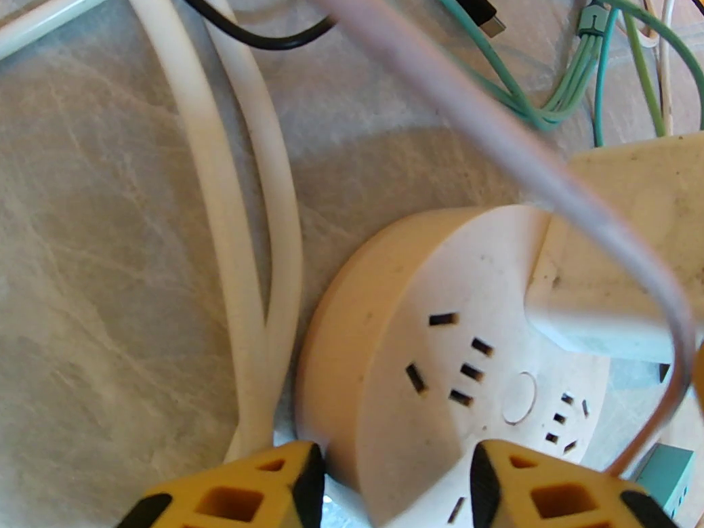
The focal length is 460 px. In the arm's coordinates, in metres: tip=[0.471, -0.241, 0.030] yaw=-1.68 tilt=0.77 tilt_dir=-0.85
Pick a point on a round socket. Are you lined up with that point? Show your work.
Round socket: at (425, 379)
Going straight down, the gripper lands at: (360, 435)
Gap right in the image ≈ 0.011 m
Gap up in the image ≈ 0.013 m
Image right, in the arm's axes = (cos(yaw), sin(yaw)) = (cos(-1.68), sin(-1.68)) = (-0.109, -0.994)
Image up, in the arm's axes = (-sin(yaw), cos(yaw)) = (0.994, -0.109)
Move = gap right × image right + gap up × image up = 0.011 × (-0.109, -0.994) + 0.013 × (0.994, -0.109) = (0.012, -0.012) m
New position = tip + move = (0.471, -0.241) + (0.012, -0.012) = (0.483, -0.253) m
Distance to move = √(0.012² + (-0.012)²) = 0.017 m
Lined up (within 0.02 m)? 0.017 < 0.02, so yes
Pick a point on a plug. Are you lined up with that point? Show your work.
Plug: at (655, 230)
Going straight down, the gripper lands at: (360, 435)
Gap right in the image ≈ 0.050 m
Gap up in the image ≈ 0.045 m
Image right, in the arm's axes = (cos(yaw), sin(yaw)) = (cos(-1.68), sin(-1.68)) = (-0.109, -0.994)
Image up, in the arm's axes = (-sin(yaw), cos(yaw)) = (0.994, -0.109)
Move = gap right × image right + gap up × image up = 0.050 × (-0.109, -0.994) + 0.045 × (0.994, -0.109) = (0.039, -0.055) m
New position = tip + move = (0.471, -0.241) + (0.039, -0.055) = (0.510, -0.296) m
Distance to move = √(0.039² + (-0.055)²) = 0.067 m
Lined up (within 0.02 m)? 0.067 ≥ 0.02, so no
